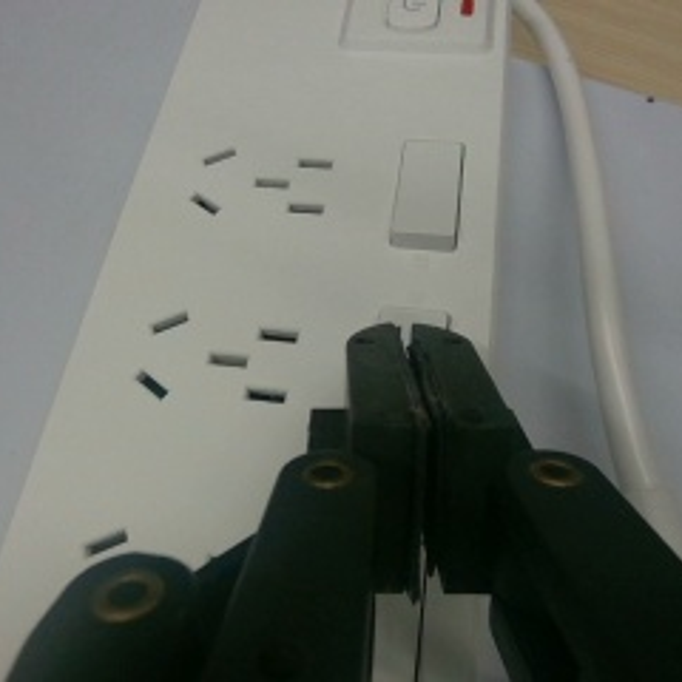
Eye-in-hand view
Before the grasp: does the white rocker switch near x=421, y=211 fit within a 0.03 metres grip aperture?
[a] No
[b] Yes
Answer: b
